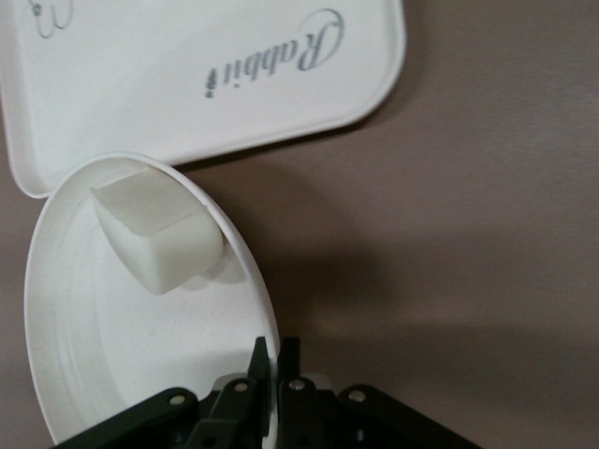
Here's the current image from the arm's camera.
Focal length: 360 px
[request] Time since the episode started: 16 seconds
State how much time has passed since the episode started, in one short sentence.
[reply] 16 seconds have passed since the episode started.
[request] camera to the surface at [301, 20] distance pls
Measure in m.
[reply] 0.184 m.
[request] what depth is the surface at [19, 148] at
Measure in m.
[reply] 0.286 m.
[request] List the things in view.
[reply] bowl, pale block, tray, gripper, table
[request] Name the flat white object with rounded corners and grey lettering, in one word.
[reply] Tray
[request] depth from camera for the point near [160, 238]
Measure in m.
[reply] 0.145 m.
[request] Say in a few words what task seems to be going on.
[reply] gripping a bowl by its rim
